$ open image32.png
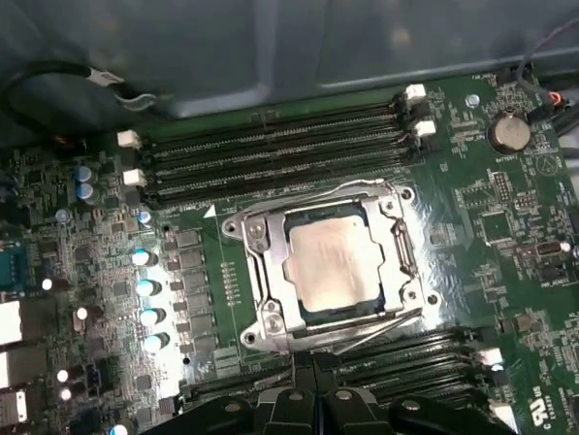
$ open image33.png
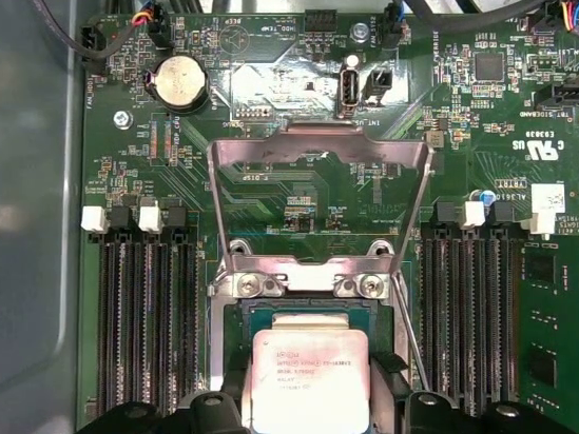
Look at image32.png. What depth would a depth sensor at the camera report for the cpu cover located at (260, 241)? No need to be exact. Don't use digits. Nineteen centimetres.
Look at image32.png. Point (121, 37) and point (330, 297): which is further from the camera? Point (330, 297).
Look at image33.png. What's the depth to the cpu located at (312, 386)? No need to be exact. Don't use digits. Fifteen centimetres.
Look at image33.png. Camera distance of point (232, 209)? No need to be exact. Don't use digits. Sixteen centimetres.
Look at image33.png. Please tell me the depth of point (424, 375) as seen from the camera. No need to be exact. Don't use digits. Sixteen centimetres.
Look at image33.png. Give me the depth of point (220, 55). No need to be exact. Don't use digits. Seventeen centimetres.
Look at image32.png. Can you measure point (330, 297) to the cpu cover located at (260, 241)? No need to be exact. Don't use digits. Four centimetres.
